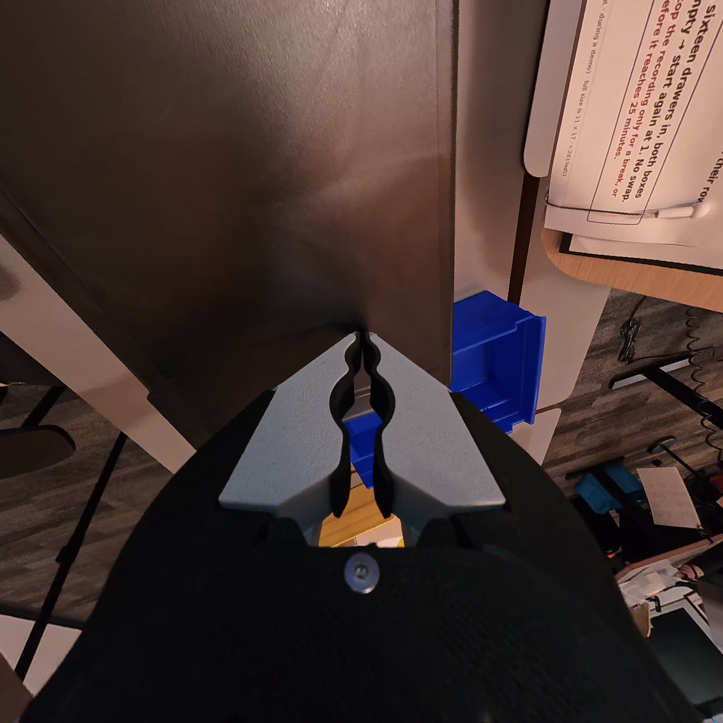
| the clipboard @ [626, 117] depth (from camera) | 19.9 cm |
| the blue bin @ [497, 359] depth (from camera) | 47.3 cm |
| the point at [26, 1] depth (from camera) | 7.2 cm |
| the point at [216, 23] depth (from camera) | 8.1 cm |
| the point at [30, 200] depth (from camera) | 9.4 cm |
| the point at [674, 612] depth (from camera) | 373.3 cm |
